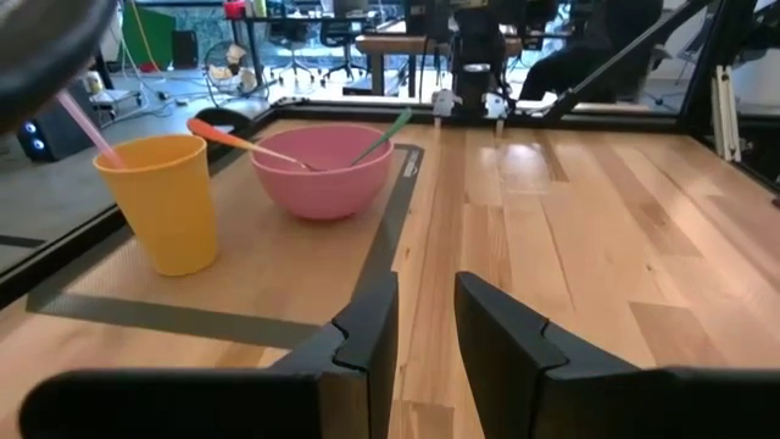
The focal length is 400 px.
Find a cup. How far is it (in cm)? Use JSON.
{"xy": [160, 200], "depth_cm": 30.5}
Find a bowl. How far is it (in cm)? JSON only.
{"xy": [322, 177], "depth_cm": 36.2}
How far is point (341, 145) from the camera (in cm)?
48.7
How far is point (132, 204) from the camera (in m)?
0.302
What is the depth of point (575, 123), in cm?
68.2
